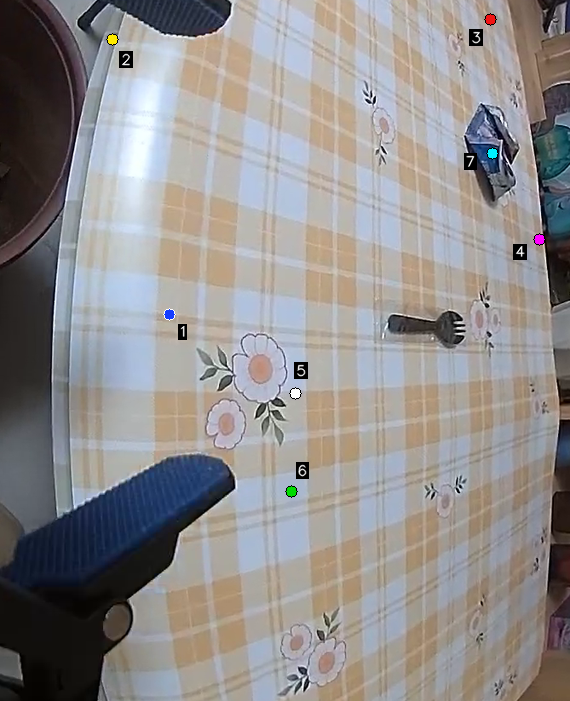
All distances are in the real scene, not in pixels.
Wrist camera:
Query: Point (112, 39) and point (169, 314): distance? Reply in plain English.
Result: The distance separating point (112, 39) and point (169, 314) is roughly 0.162 metres.
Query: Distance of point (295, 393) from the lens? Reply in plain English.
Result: From the lens, point (295, 393) is about 0.316 metres away.
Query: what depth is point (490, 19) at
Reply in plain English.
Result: Point (490, 19) has a depth from the camera of 0.588 metres.
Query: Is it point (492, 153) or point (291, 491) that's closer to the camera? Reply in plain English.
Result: Weighing point (492, 153) against point (291, 491) for camera distance, the nearer is point (291, 491).
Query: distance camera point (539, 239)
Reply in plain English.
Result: Along the camera's viewing axis, point (539, 239) is 0.621 metres out.
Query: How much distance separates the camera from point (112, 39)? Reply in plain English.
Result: From the viewpoint of this photo, point (112, 39) is 0.252 metres away.
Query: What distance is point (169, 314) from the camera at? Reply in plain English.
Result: The z-distance from the camera to point (169, 314) is 0.260 metres.
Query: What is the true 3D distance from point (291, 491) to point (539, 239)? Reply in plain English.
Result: The straight-line distance between point (291, 491) and point (539, 239) is 0.506 metres.
